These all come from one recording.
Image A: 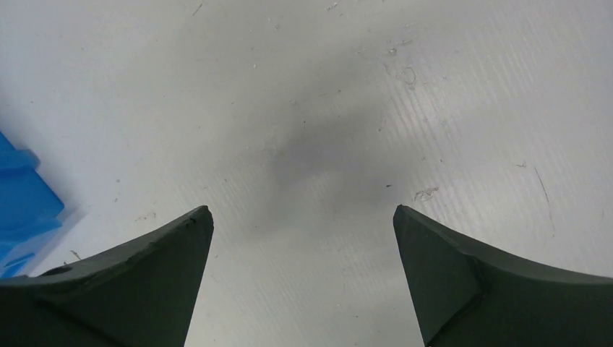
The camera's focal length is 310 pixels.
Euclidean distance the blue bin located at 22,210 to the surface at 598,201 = 399 millimetres
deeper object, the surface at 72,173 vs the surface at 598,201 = the surface at 72,173
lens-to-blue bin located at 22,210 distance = 230 millimetres
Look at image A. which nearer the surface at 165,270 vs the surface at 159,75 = the surface at 165,270
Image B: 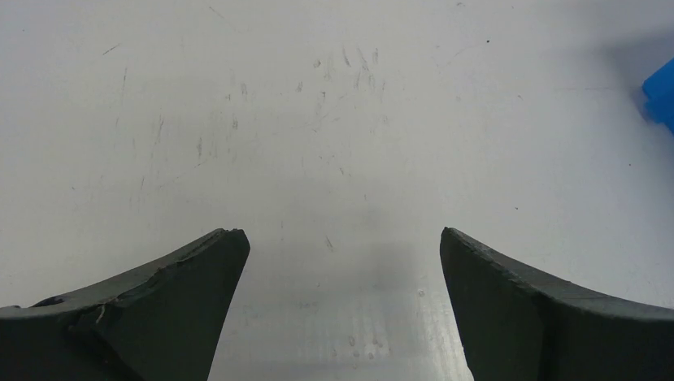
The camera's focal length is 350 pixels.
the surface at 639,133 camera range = 232 millimetres
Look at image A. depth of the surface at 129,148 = 241 millimetres
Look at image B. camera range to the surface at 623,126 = 234 millimetres
